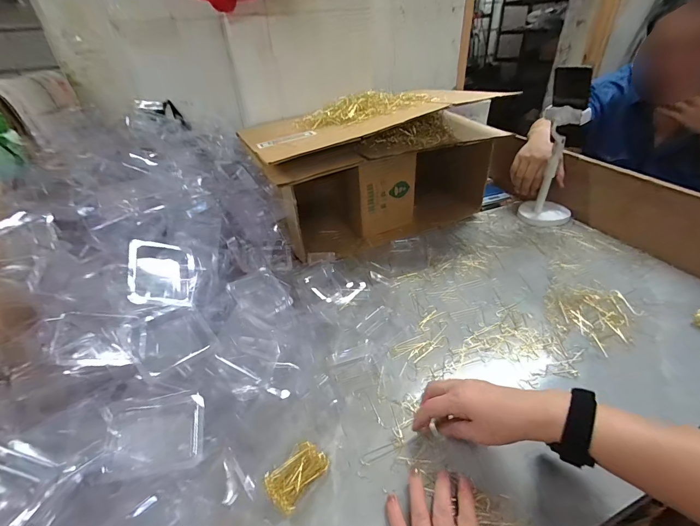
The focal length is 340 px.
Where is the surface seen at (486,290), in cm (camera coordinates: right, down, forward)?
(26.7, 5.4, 65.7)

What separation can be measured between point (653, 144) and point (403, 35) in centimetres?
90.4

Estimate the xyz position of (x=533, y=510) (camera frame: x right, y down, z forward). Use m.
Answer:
(0.197, 0.266, 0.360)

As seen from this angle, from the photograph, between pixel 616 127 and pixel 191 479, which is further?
pixel 616 127

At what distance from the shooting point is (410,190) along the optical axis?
0.823m

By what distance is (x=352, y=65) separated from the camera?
0.904 m

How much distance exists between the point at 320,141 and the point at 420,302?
13.80 inches

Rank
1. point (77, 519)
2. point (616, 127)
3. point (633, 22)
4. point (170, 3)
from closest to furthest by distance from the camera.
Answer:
point (77, 519) → point (170, 3) → point (616, 127) → point (633, 22)

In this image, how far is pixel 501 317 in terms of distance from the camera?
595 millimetres

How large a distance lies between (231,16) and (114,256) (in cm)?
59.9

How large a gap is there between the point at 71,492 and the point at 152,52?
0.914m

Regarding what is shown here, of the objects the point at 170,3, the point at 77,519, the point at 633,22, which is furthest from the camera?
the point at 633,22

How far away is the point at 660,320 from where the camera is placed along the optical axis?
0.565 meters

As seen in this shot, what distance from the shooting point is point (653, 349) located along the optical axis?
1.726 ft

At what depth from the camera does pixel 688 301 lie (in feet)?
2.009

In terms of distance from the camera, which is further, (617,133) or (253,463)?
(617,133)

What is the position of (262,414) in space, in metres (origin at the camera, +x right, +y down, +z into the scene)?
(-0.119, 0.205, 0.455)

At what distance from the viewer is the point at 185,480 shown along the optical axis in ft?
1.261

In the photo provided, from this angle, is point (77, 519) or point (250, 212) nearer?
point (77, 519)

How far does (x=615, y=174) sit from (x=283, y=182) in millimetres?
776

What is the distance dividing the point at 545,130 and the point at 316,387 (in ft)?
2.704

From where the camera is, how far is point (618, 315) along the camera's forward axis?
0.588 meters

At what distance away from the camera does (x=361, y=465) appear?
15.85 inches
